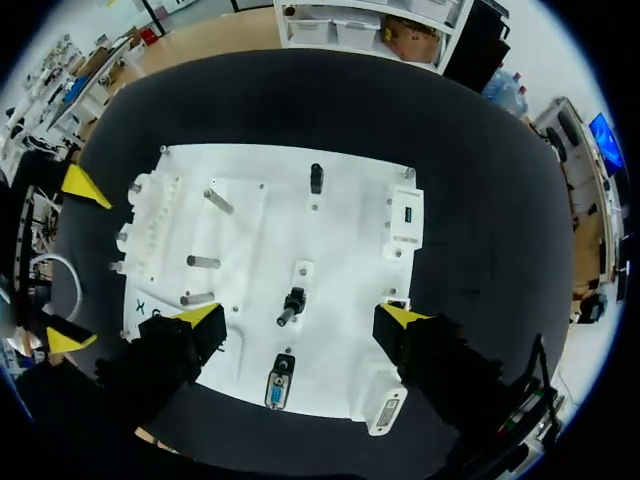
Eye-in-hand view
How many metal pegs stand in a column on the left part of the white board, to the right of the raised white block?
There are three metal pegs.
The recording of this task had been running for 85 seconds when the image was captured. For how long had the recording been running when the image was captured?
The recording had been running for 85 seconds.
Could you work out the distance between the black-and-blue connector at (278, 380) and the white socket block at (407, 214)? [millimeters] Answer in JSON.
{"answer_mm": 155}
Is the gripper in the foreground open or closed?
Open
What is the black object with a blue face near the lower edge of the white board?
It is a cable connector with a blue end.
